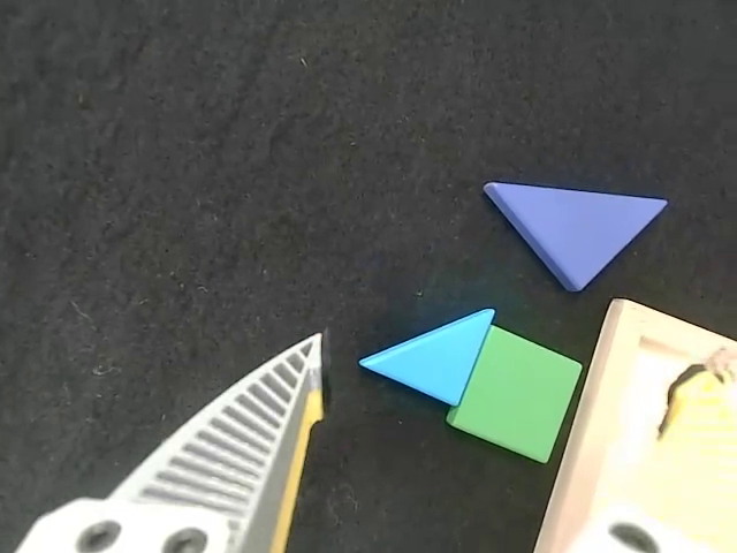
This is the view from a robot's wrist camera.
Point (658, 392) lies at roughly 7 inches from the camera.
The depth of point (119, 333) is 6 inches.
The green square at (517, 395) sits 7 inches from the camera.
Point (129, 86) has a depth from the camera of 6 inches.
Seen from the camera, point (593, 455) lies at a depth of 7 inches.
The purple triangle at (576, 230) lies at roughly 7 inches from the camera.
